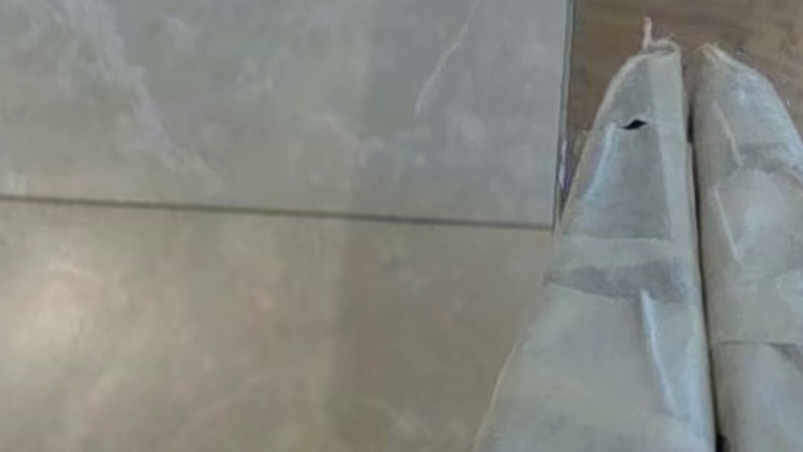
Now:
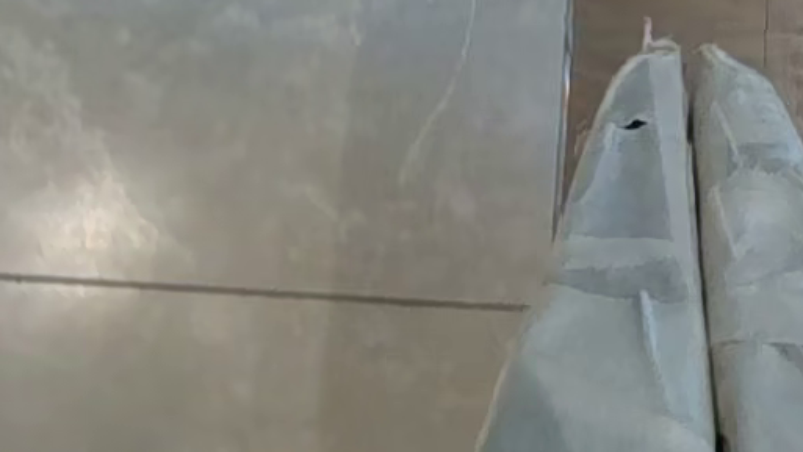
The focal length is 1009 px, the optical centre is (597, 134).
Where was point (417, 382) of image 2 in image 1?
[429, 293]
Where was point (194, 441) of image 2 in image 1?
[217, 349]
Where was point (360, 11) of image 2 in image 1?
out of view
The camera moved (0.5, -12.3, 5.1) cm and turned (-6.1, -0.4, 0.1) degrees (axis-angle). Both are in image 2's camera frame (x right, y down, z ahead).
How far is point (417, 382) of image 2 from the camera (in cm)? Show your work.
In image 1: (429, 293)
Lens distortion: small
With the camera's turn undone = (429, 293) rotated by (6.1, 0.4, -0.1) degrees = (438, 184)
Parallax in y = 184 − 382 = -198 px
Pixels from centre = 184 − 134 = 50 px
Depth = (focal length × move down − pixels from centre × move ahead) ÷ parallax = (1009 × (-12.3) − 50 × 5.1) ÷ (-198) = (-12410.7 − 255) ÷ (-198) = -12665.7 ÷ (-198) = 64.0 cm
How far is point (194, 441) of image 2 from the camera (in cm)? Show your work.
In image 1: (217, 349)
Lens distortion: small
With the camera's turn undone = (217, 349) rotated by (6.1, 0.4, -0.1) degrees = (232, 239)
Parallax in y = 239 − 441 = -202 px
Pixels from centre = 239 − 134 = 105 px
Depth = (focal length × move down − pixels from centre × move ahead) ÷ parallax = (1009 × (-12.3) − 105 × 5.1) ÷ (-202) = (-12410.7 − 535.5) ÷ (-202) = -12946.2 ÷ (-202) = 64.1 cm
